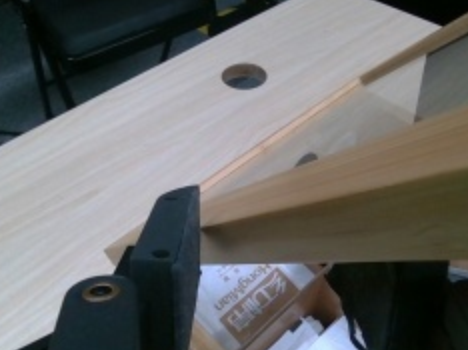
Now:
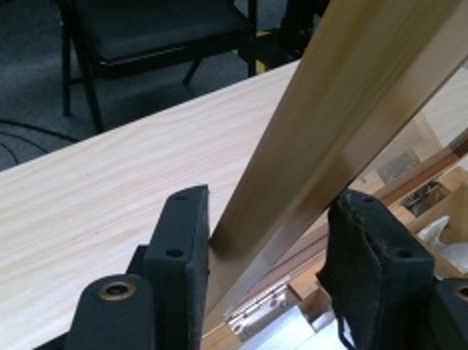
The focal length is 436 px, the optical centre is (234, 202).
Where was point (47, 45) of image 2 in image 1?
[20, 52]
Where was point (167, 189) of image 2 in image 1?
[122, 153]
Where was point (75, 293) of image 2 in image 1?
[47, 248]
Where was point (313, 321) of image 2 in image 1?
hidden
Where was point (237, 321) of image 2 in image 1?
hidden
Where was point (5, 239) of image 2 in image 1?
out of view
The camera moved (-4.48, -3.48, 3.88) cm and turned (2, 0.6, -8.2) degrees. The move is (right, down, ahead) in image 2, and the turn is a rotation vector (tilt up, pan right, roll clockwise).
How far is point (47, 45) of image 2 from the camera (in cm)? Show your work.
In image 1: (20, 52)
Lens distortion: small
With the camera's turn undone = (20, 52) rotated by (-2, -0.6, 8.2) degrees = (39, 39)
Disparity in x = 39 − 47 = -8 px, too small to triangulate
Depth by eye ≈ 165.0 cm
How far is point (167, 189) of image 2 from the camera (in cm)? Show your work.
In image 1: (122, 153)
Lens distortion: small
With the camera's turn undone = (122, 153) rotated by (-2, -0.6, 8.2) degrees = (125, 152)
Disparity in x = 125 − 167 = -42 px
Pixels from centre = 125 − 234 = -109 px
Depth = (focal length × move right − pixels from centre × move ahead) / disparity = (436 × (-4.48) − (-109) × 3.88) / (-42) = (-1953.28 − (-422.92)) / (-42) = -1530.36 / (-42) = 36.4 cm
